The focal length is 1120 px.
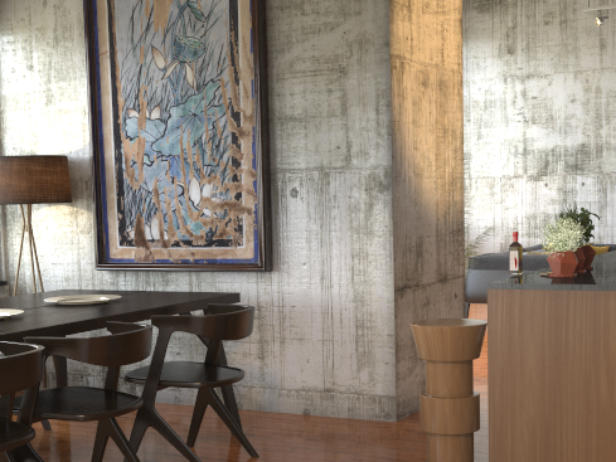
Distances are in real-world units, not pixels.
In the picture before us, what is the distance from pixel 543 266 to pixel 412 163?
591cm

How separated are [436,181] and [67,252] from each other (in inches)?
125

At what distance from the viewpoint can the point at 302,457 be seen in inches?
279

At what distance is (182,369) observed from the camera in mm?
7048

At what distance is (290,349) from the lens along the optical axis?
28.0ft

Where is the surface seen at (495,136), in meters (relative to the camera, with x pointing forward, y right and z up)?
(19.29, 3.15, 1.58)

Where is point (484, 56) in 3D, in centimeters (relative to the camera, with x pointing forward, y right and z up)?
(1934, 295, 293)

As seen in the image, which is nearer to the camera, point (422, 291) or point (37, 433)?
point (37, 433)

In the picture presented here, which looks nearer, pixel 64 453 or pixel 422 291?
pixel 64 453

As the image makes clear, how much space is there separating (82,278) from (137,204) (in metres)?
0.90

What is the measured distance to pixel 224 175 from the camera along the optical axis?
866 cm

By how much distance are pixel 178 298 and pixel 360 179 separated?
165 cm

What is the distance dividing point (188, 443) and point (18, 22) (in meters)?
4.25

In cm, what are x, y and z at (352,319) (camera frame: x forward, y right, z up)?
(828, 32, -65)

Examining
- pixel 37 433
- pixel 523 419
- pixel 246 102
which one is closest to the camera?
pixel 523 419

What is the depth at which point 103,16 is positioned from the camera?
29.9 ft

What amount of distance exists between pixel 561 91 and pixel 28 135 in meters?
11.3

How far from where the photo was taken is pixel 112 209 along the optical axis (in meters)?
9.17

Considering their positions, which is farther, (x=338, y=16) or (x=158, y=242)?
(x=158, y=242)

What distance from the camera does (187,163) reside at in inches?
347

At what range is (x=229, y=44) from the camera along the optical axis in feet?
28.2

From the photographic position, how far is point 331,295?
835 centimetres

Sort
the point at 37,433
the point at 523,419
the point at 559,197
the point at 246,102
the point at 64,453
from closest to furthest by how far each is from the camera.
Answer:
1. the point at 523,419
2. the point at 64,453
3. the point at 37,433
4. the point at 246,102
5. the point at 559,197
